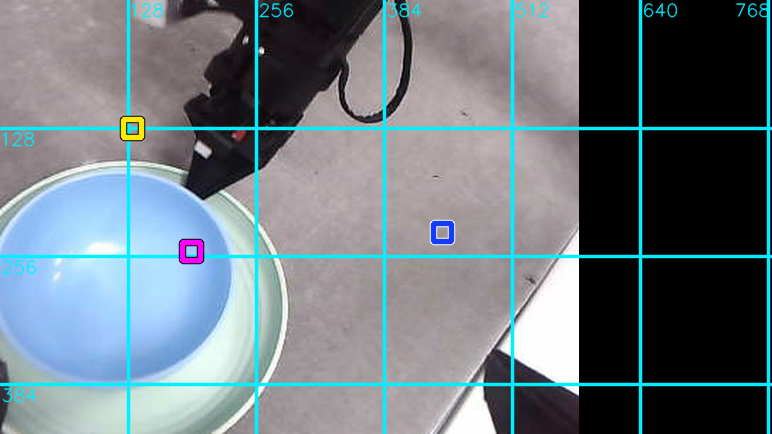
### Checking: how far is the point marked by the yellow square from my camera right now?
49.0 cm.

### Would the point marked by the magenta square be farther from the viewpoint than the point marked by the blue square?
No.

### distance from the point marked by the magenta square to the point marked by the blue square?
19.5 cm.

